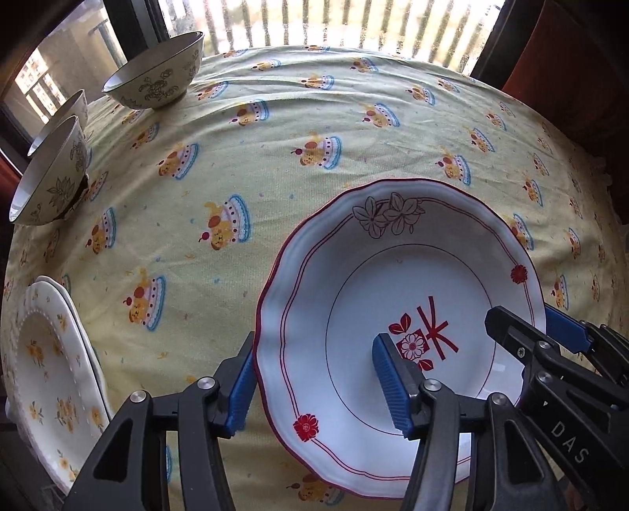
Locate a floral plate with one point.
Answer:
(51, 377)

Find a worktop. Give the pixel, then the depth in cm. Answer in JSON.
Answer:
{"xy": [298, 117], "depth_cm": 17.3}

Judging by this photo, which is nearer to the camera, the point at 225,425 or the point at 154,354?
the point at 225,425

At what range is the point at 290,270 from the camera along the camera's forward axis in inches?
4.17

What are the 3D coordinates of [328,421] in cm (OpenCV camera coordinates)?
(0.6, 6.9, 9.9)

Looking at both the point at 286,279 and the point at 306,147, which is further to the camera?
the point at 306,147

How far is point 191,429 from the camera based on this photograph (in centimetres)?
5.2

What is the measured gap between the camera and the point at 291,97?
178mm

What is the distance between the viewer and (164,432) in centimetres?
6.0

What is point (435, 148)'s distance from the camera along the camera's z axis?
17.1 cm

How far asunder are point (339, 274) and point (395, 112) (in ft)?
0.576

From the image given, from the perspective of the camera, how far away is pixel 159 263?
137mm

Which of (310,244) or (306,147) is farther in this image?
(306,147)

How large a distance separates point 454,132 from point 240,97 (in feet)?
0.705

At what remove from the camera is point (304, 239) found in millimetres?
108

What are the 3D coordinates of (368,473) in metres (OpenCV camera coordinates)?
(0.024, 0.093, 0.083)

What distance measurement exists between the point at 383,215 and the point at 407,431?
0.330ft

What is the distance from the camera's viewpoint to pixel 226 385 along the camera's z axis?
0.074 meters

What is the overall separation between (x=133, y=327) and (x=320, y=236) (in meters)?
0.136
